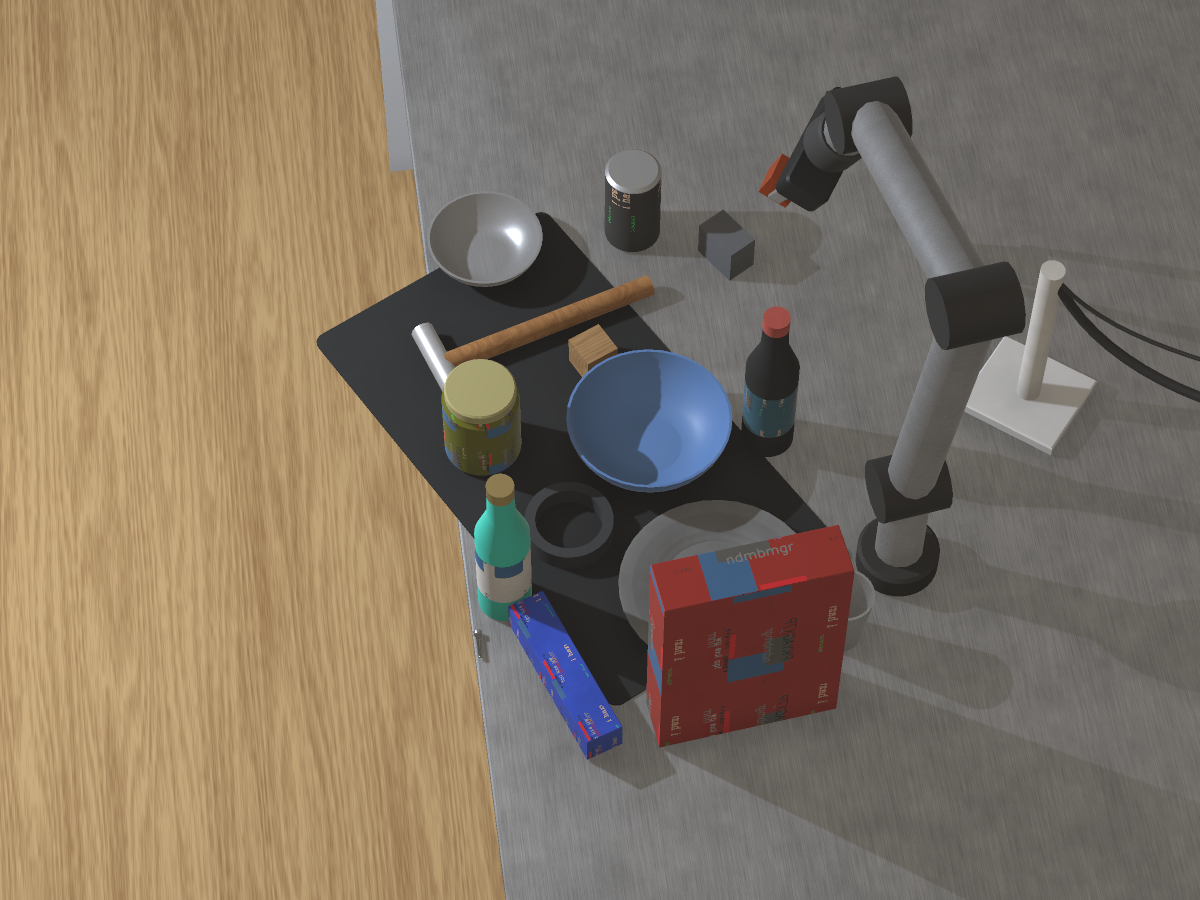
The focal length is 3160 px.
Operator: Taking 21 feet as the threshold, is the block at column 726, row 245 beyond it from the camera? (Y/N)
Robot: N
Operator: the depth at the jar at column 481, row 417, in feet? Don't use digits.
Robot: eleven feet
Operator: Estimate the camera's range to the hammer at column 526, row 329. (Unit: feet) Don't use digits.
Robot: twelve feet
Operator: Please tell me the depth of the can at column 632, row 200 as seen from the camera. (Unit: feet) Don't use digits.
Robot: twelve feet
